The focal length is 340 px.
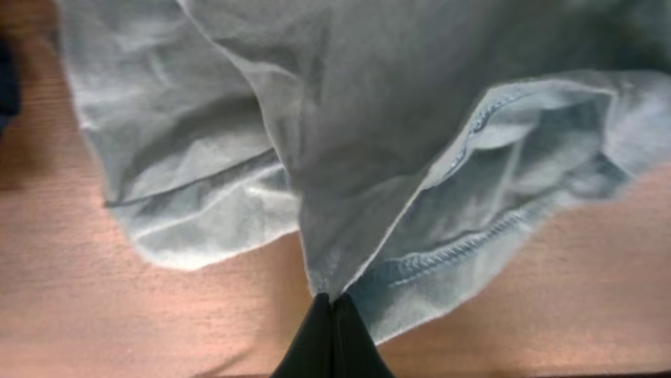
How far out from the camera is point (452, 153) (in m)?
0.148

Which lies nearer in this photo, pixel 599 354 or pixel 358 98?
pixel 358 98

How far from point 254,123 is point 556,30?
0.120 m

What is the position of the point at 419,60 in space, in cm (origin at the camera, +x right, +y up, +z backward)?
(3.2, 5.0, -13.2)

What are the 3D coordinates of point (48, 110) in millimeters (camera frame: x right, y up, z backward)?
(-126, 34, -147)

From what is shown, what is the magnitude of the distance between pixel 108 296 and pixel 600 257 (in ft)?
1.067

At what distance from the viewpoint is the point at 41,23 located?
12.6cm

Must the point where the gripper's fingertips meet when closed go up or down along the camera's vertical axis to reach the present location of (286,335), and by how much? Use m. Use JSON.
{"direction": "down", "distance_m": 0.080}

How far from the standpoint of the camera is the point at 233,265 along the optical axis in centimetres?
21.5

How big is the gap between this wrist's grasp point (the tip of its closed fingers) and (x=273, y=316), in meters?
0.172

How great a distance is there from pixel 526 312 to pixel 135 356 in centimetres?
31.6

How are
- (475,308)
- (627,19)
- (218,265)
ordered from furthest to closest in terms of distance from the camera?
(475,308)
(218,265)
(627,19)

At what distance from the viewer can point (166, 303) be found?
0.240 meters

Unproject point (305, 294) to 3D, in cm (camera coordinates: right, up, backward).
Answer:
(-2.1, -7.2, -23.3)

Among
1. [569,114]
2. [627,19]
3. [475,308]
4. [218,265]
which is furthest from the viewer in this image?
[475,308]

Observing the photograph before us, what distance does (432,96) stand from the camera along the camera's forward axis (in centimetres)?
13.9

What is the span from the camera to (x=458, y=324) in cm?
25.2

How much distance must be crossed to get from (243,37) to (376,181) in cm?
7.7

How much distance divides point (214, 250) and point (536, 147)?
0.536ft

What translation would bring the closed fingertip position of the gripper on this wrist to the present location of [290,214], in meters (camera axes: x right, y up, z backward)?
(-0.022, 0.021, -0.073)

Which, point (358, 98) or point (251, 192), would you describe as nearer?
point (358, 98)

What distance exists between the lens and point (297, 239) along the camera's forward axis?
0.200 meters

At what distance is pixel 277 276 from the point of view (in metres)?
0.222

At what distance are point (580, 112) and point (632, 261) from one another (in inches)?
5.23

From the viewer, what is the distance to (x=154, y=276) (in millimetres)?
221

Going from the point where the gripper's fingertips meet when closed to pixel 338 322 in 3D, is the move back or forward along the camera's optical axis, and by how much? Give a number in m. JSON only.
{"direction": "back", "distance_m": 0.021}
